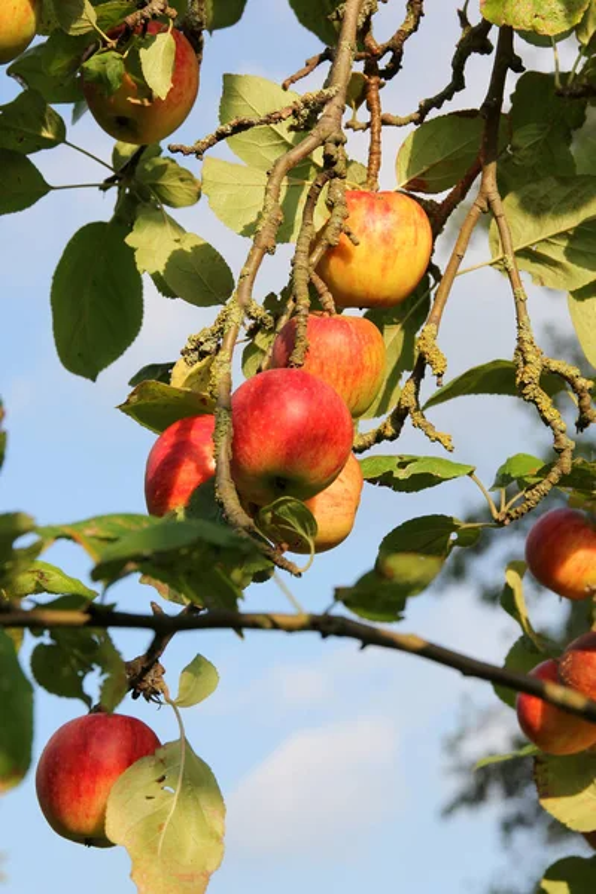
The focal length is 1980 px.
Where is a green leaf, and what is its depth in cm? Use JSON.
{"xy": [96, 298], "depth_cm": 136.2}
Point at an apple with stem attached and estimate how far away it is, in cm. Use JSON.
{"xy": [288, 435], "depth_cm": 96.1}
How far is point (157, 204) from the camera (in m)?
1.352
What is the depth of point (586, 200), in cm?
125.0
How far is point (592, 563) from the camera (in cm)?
116.9
